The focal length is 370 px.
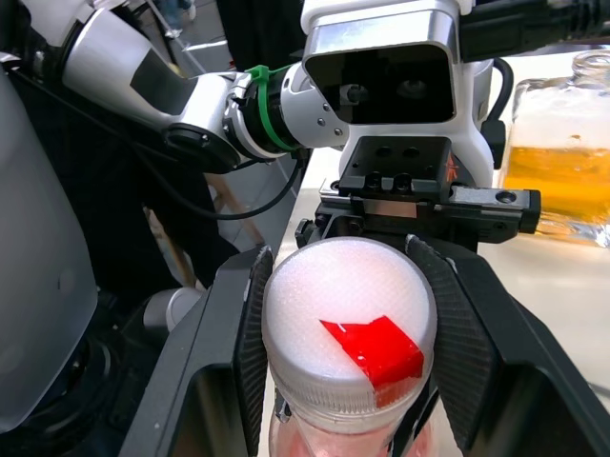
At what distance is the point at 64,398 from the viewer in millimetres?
303

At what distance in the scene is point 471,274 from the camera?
0.237 ft

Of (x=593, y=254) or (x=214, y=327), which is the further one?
(x=593, y=254)

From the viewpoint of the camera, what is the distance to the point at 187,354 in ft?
0.199

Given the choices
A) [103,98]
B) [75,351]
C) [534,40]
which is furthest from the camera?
[75,351]

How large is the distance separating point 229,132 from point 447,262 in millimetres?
217

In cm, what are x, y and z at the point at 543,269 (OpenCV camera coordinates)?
(18.5, 3.4, 28.7)

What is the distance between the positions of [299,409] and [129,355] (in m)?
0.353

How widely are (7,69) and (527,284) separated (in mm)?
393

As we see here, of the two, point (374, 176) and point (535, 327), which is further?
point (374, 176)

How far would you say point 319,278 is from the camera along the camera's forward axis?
8.3cm

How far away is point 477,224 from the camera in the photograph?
0.125 m

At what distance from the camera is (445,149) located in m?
0.129

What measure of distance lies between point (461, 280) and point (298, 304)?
1.29 inches

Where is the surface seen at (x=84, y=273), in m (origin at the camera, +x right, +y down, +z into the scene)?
(-0.177, 0.038, 0.295)

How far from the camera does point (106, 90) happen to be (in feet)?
0.838

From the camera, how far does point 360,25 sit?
102mm

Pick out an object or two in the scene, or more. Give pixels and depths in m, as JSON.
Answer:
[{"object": "cap", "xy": [347, 315], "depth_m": 0.076}]
